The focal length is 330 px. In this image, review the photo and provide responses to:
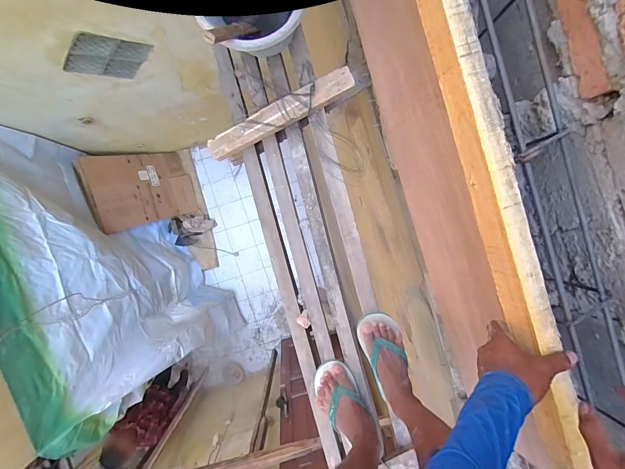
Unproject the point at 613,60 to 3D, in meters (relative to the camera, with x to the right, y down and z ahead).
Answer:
(0.342, -0.198, 0.371)

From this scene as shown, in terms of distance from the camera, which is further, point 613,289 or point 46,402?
point 46,402

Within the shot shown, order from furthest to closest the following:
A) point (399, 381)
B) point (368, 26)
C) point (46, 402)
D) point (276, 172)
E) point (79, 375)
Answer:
point (79, 375) → point (46, 402) → point (276, 172) → point (399, 381) → point (368, 26)

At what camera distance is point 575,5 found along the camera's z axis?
391 millimetres

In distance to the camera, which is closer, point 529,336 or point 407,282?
point 529,336

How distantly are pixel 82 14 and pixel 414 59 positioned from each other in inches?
74.94

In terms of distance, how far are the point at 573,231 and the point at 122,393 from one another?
8.967ft

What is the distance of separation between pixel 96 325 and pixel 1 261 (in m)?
0.765

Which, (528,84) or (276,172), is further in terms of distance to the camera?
(276,172)

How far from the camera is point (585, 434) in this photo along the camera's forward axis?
37.0 cm

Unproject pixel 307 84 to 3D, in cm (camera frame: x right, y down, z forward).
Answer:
(-1.2, -38.2, 83.1)

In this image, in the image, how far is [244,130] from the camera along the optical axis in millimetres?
820

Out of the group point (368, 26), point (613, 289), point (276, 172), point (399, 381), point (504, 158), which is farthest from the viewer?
point (276, 172)

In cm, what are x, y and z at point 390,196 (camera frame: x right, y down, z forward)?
(27.9, -13.5, 116.4)

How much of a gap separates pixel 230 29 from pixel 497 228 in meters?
0.636

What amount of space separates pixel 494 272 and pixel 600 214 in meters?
0.174

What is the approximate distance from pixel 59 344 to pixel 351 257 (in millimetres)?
2242

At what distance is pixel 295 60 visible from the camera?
84.3 cm

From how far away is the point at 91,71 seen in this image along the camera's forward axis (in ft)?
6.564

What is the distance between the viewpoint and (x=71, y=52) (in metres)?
1.792

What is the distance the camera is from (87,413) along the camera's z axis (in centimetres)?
211.2

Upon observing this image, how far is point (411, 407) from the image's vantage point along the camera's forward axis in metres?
0.740

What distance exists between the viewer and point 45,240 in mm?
2243
